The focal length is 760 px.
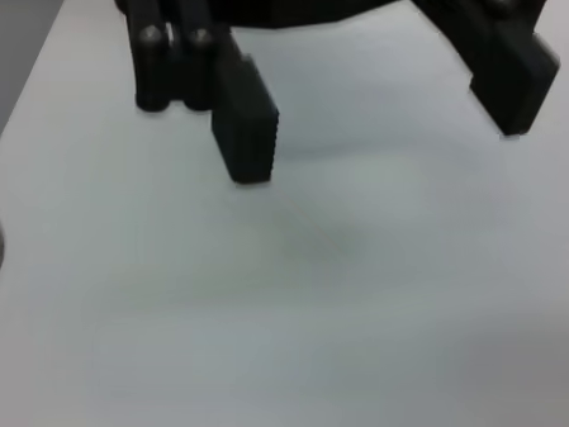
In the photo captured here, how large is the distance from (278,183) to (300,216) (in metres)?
0.024

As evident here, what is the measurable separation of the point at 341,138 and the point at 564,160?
95 mm

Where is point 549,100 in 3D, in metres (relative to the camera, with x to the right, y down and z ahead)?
(0.122, -0.052, 0.357)

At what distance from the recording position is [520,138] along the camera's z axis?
1.107ft

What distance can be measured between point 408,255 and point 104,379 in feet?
0.391

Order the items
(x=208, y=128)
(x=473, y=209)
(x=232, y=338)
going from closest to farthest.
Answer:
(x=232, y=338)
(x=473, y=209)
(x=208, y=128)

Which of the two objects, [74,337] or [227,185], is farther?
[227,185]

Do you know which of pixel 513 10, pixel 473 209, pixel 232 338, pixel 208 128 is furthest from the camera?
pixel 208 128

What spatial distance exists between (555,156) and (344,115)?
9.5 cm

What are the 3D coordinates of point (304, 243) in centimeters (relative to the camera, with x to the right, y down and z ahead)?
(0.8, 1.2, 29.8)

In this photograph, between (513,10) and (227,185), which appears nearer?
(513,10)

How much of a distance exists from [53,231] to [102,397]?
88mm

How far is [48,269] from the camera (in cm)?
29.7

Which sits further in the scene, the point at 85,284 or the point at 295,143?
the point at 295,143

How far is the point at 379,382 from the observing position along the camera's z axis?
0.816ft

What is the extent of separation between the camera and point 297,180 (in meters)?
0.327

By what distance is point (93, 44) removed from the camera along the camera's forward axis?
422 mm

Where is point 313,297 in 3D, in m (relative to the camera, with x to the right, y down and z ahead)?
(0.011, 0.030, 0.278)

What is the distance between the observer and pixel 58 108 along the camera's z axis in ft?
1.240

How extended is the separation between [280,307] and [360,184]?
0.242 ft

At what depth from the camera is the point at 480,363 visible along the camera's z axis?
25.2 centimetres

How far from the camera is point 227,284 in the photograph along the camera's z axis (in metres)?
0.285

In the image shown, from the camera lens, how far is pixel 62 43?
42.4 centimetres
